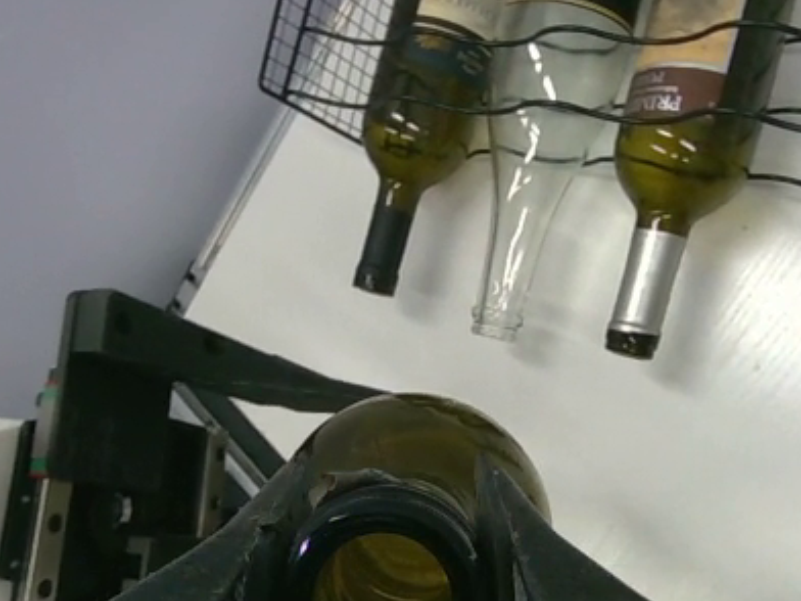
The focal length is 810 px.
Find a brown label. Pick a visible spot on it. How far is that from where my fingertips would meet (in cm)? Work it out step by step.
Where the fingertips would meet: at (397, 478), depth ≈ 14.9 cm
Brown label: at (681, 76), depth ≈ 40.6 cm
Ahead = object depth - fingertip depth = 40.6 - 14.9 = 25.7 cm
Right of the fingertips ≈ 13.4 cm
Down from the fingertips ≈ -17.0 cm
Total distance = sqrt(ahead^2 + right^2 + down^2) = sqrt(25.7^2 + 13.4^2 + (-17.0)^2) = 33.6 cm
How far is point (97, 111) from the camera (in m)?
0.624
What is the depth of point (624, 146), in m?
0.436
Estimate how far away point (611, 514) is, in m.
0.488
